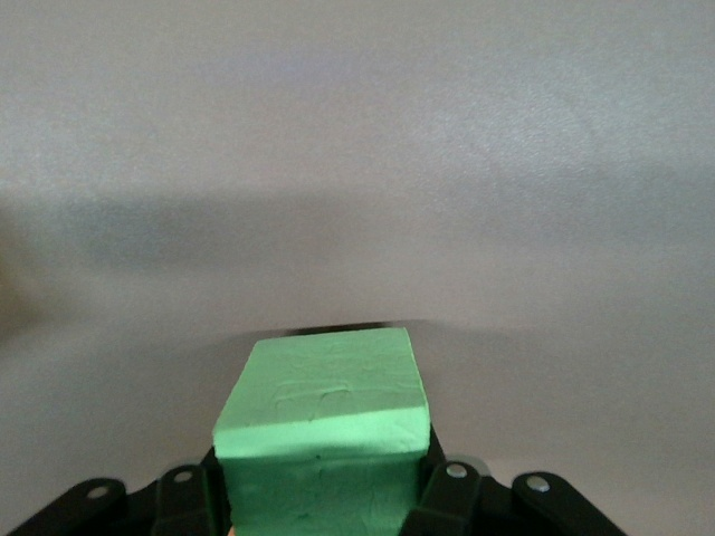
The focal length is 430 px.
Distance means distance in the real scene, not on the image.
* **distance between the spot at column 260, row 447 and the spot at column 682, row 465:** 20.3 centimetres
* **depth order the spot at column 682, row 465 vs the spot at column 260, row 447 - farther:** the spot at column 682, row 465
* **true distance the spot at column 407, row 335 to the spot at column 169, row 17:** 15.0 centimetres
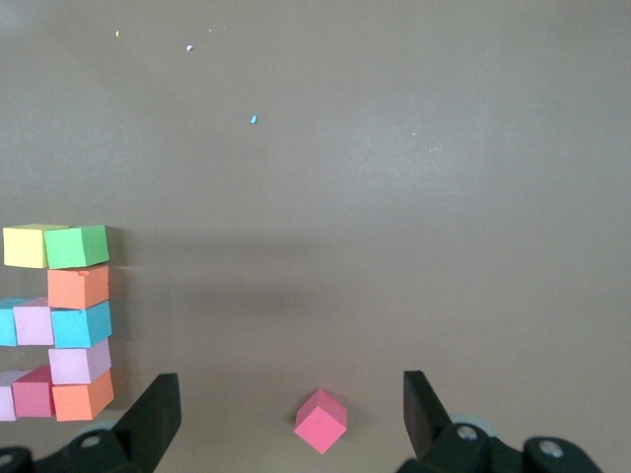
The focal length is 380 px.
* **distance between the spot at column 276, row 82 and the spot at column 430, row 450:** 57.7 centimetres
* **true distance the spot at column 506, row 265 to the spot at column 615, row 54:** 34.4 centimetres
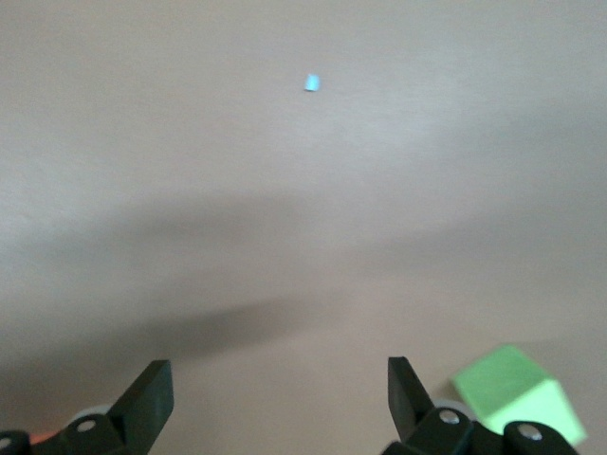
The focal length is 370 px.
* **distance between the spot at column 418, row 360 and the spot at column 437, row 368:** 2.0 centimetres
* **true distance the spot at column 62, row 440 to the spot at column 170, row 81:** 24.1 centimetres
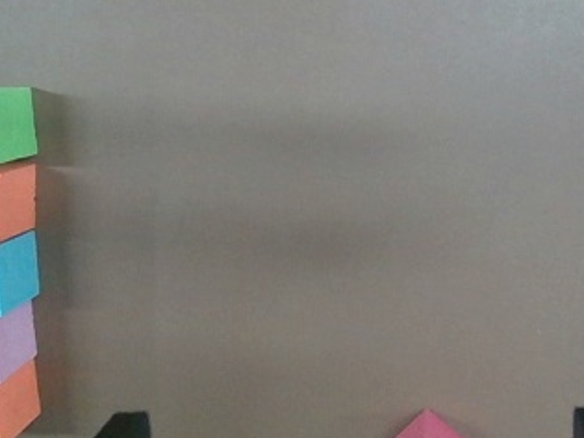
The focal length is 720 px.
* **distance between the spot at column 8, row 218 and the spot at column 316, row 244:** 26.0 centimetres
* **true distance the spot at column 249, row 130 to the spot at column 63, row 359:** 28.4 centimetres
